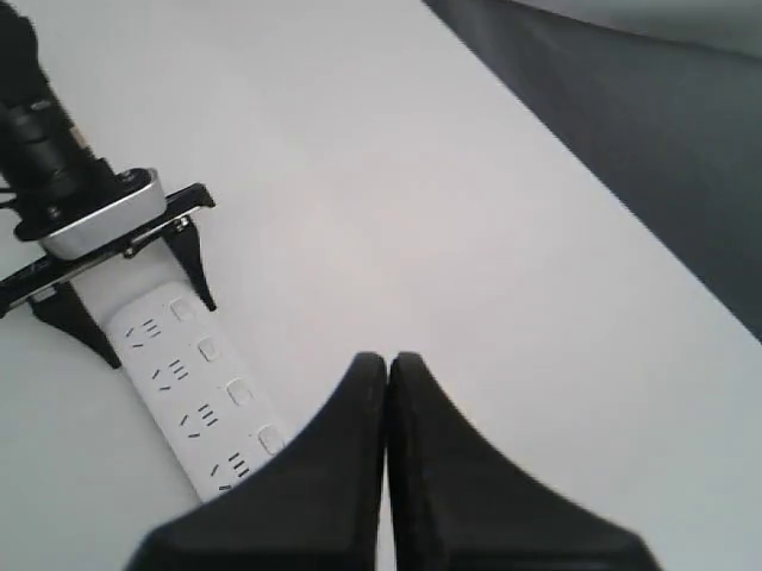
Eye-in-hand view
**Question:** Should a planner that only sees the right half of the picture be able to grasp the switch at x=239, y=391?
**Answer:** no

**Question:** To nudge the power strip with the gripper, which way should the gripper head, left or right, from the camera's view?
**Answer:** left

**Question:** Sliding the camera sideways to get the switch out of the shot quickest, which way should it move, right or left?
**Answer:** right

**Question:** Would someone who claims the power strip lies right of the image centre be mistaken?
**Answer:** yes

